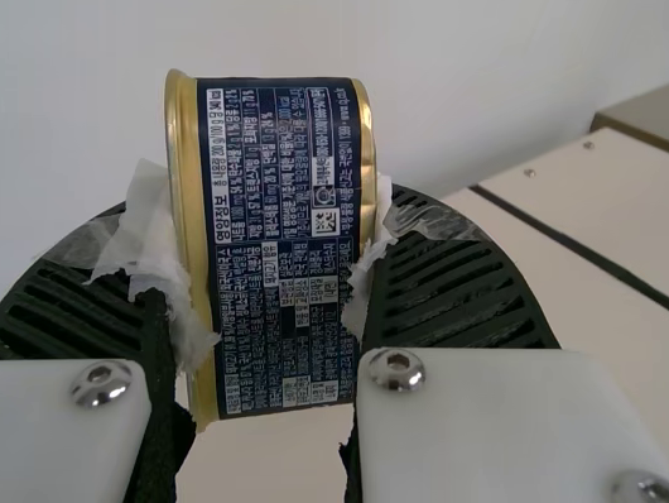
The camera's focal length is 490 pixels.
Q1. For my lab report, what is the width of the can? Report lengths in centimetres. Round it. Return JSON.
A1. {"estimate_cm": 4}

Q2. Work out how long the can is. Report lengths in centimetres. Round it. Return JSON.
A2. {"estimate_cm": 8}

